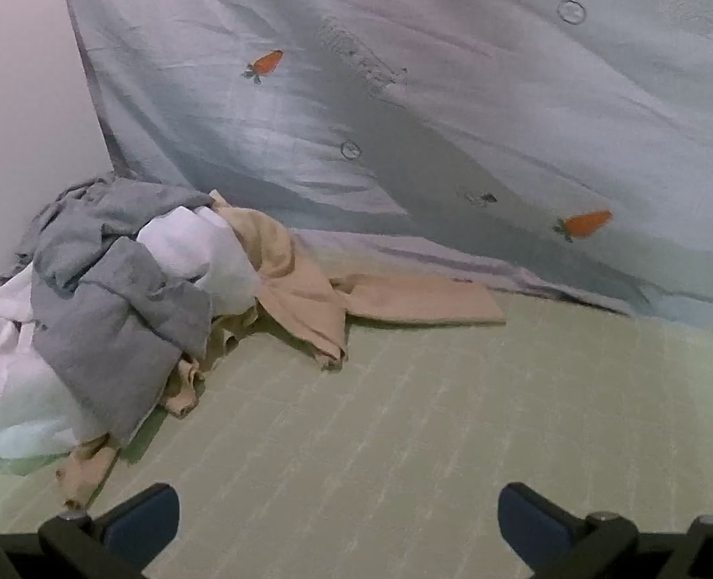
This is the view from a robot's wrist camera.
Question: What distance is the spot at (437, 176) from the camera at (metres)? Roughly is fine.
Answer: 0.62 metres from the camera.

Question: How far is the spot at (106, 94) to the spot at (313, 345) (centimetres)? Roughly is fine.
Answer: Estimated: 58 centimetres.

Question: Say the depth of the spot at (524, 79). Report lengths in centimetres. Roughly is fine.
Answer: Approximately 50 centimetres.

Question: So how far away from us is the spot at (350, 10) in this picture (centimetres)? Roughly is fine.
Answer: 55 centimetres or so.

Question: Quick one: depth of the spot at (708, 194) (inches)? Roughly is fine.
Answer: 17 inches.

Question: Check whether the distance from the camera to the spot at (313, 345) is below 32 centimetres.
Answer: No

